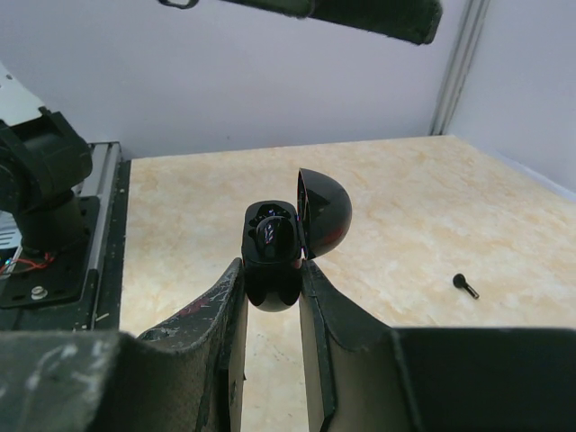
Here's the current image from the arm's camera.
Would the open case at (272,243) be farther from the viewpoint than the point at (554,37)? No.
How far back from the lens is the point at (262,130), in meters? Around 0.747 meters.
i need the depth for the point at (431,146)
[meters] Around 0.758 meters.
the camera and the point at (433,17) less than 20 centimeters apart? Yes.
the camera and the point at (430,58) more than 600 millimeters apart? Yes.
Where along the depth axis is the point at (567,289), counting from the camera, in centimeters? Around 41.4 centimeters.
